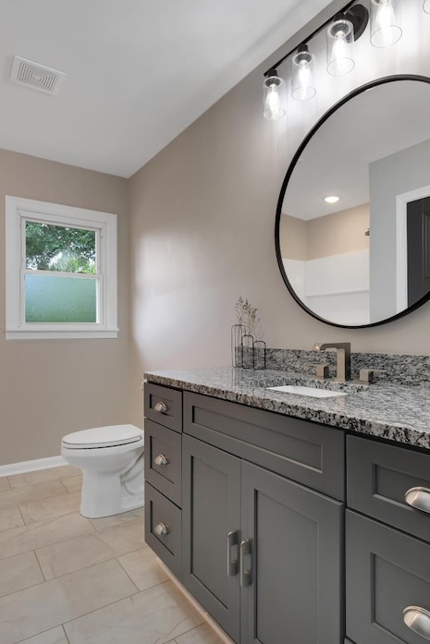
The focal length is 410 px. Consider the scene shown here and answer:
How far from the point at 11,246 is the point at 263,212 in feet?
7.19

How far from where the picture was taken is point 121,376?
151 inches

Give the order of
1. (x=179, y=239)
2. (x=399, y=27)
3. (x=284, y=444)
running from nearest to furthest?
(x=284, y=444), (x=399, y=27), (x=179, y=239)

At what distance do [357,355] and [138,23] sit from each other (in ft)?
5.98

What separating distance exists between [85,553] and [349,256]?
6.32 ft

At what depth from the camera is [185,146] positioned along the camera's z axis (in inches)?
117

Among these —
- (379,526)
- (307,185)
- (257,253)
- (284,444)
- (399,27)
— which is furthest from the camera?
(257,253)

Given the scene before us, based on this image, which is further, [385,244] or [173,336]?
[173,336]

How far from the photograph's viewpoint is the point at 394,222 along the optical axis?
1.48m

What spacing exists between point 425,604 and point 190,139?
2874mm

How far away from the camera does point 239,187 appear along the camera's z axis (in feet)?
7.79

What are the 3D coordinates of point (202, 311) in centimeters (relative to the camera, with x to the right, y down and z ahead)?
(-8, -6, 273)

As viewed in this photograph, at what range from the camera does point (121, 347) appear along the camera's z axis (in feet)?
12.6

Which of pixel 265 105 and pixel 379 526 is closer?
pixel 379 526

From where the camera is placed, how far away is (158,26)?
6.67ft

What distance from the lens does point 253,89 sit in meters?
2.28

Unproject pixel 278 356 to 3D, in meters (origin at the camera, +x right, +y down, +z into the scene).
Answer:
(0.32, 0.17, 2.03)

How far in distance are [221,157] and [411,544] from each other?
2.31m

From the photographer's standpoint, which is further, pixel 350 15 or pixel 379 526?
pixel 350 15

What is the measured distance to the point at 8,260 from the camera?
3371 mm

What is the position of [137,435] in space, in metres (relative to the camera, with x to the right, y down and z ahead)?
(-0.47, 0.70, 2.53)

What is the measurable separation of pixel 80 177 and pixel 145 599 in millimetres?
3238

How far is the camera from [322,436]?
0.97 m
